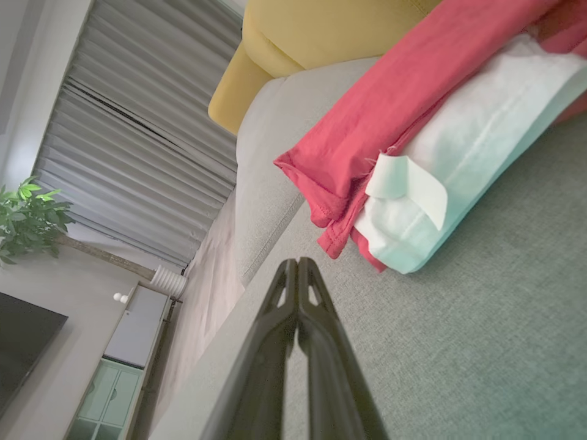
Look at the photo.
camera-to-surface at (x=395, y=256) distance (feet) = 0.5
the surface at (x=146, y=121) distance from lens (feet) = 11.1
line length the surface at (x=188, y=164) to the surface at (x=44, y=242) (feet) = 5.4
